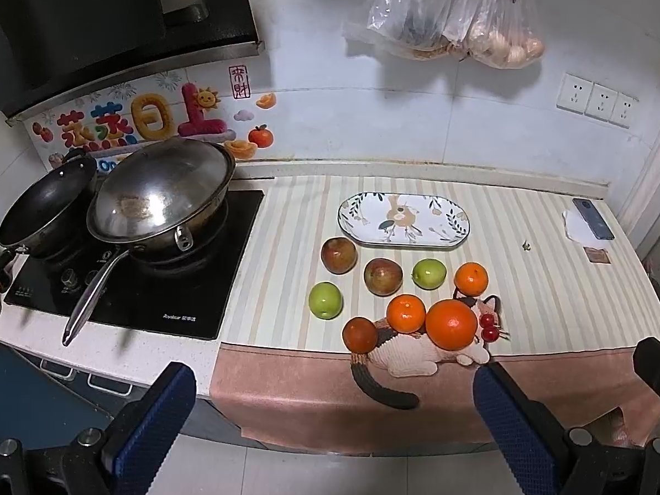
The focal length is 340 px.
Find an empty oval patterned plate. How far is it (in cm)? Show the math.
Position in the image: (447, 237)
Edge pixels: (336, 217), (468, 223)
Apparent span = sqrt((468 - 336)**2 + (223 - 217)**2) = 132 px
Physical span ~ 28.4 cm
Distance from the camera = focal length * physical span / apparent span = 340 * 28.4 / 132 = 73.2 cm
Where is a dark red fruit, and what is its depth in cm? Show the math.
Position in the image: (360, 334)
Edge pixels: (356, 354), (363, 317)
Apparent span = sqrt((363 - 356)**2 + (354 - 317)**2) = 38 px
Physical span ~ 5.9 cm
Distance from the camera = focal length * physical span / apparent span = 340 * 5.9 / 38 = 52.8 cm
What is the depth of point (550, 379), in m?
0.467
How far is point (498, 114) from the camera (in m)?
0.665
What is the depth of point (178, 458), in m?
1.059
